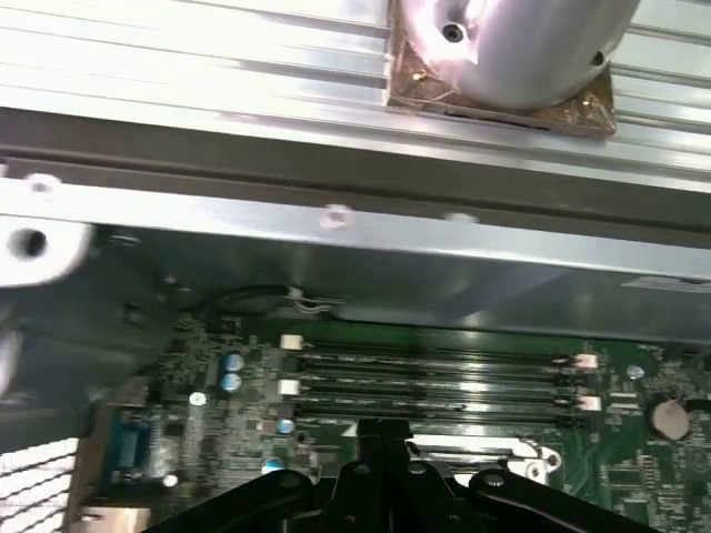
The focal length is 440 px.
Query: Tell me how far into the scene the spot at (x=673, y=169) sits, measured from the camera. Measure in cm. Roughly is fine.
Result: 31
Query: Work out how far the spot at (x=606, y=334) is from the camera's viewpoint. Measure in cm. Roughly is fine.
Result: 23
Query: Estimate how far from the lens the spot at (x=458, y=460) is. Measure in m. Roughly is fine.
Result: 0.21
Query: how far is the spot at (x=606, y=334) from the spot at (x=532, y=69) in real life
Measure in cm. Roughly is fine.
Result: 16
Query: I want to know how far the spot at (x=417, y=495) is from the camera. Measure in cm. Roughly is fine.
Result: 10
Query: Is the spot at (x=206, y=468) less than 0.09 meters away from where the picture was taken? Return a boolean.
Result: false
